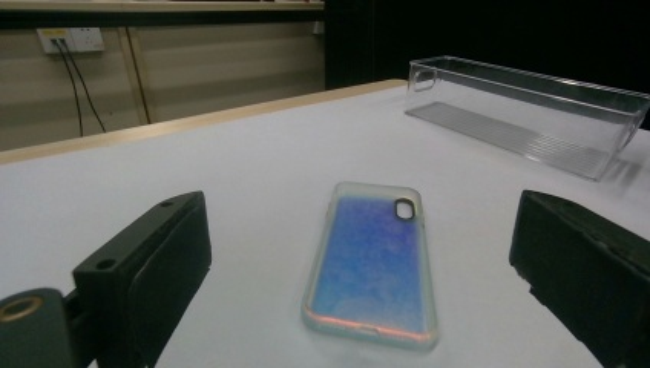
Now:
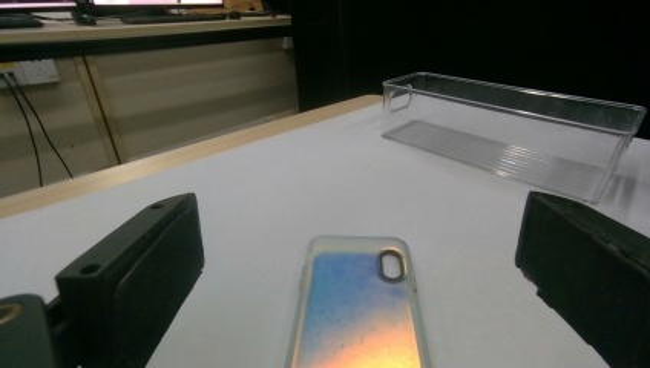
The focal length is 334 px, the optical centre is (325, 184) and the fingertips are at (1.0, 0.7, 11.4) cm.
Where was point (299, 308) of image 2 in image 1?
[324, 232]
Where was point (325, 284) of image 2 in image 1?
[347, 218]
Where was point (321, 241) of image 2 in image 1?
[344, 186]
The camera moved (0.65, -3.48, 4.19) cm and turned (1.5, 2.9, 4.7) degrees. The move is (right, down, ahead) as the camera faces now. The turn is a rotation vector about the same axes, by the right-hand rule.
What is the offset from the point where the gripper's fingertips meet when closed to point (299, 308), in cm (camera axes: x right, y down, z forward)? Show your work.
In image 1: (324, 232)
Lens distortion: small
Without the rotation = (324, 232) rotated by (-1.5, -2.9, -4.7) degrees = (311, 242)
Parallax in y = 242 − 308 = -66 px
Pixels from centre = 242 − 184 = 58 px
Depth = (focal length × move down − pixels from centre × move ahead) ÷ parallax = (334 × (-3.48) − 58 × 4.19) ÷ (-66) = (-1162.32 − 243.02) ÷ (-66) = -1405.34 ÷ (-66) = 21.3 cm
Right of the camera = (x − centre x) × depth ÷ focal length = (299 − 325) × 21.3 ÷ 334 = -1.7 cm
Down from the camera = (y − centre y) × depth ÷ focal length = (308 − 184) × 21.3 ÷ 334 = 7.9 cm
Offset = (right, down, depth) − fingertips = (-1.7, 7.9, 21.3) − (1.0, 0.7, 11.4) = (-2.7, 7.2, 9.9) cm
Would closing now pinch that exact spot? no
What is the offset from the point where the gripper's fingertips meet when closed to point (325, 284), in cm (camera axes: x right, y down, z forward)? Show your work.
In image 1: (347, 218)
Lens distortion: small
Without the rotation = (347, 218) rotated by (-1.5, -2.9, -4.7) degrees = (333, 226)
Parallax in y = 226 − 284 = -58 px
Pixels from centre = 226 − 184 = 42 px
Depth = (focal length × move down − pixels from centre × move ahead) ÷ parallax = (334 × (-3.48) − 42 × 4.19) ÷ (-58) = (-1162.32 − 175.98) ÷ (-58) = -1338.3 ÷ (-58) = 23.1 cm
Right of the camera = (x − centre x) × depth ÷ focal length = (325 − 325) × 23.1 ÷ 334 = 0.0 cm
Down from the camera = (y − centre y) × depth ÷ focal length = (284 − 184) × 23.1 ÷ 334 = 6.9 cm
Offset = (right, down, depth) − fingertips = (0.0, 6.9, 23.1) − (1.0, 0.7, 11.4) = (-1.0, 6.2, 11.7) cm
Would closing now pinch that exact spot? no
